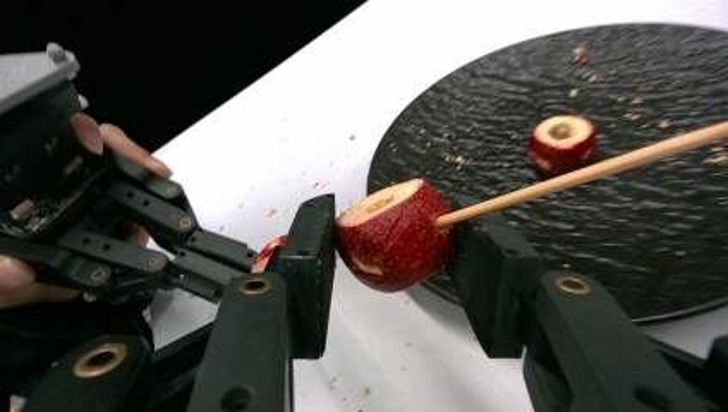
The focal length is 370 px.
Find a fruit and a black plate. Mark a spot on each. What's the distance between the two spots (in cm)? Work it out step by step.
Fruit: pixel (392, 244), depth ~ 8.8 cm
Black plate: pixel (632, 227), depth ~ 15.7 cm
Offset across the image ~ 10.7 cm
Depth offset = 15.7 - 8.8 = 6.9 cm
Straight-line distance = sqrt(offset across the image**2 + depth offset**2) = sqrt(10.7**2 + 6.9**2) = 12.7 cm
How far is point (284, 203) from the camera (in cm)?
29.7
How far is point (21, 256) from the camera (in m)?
0.156
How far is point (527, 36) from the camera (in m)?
0.306
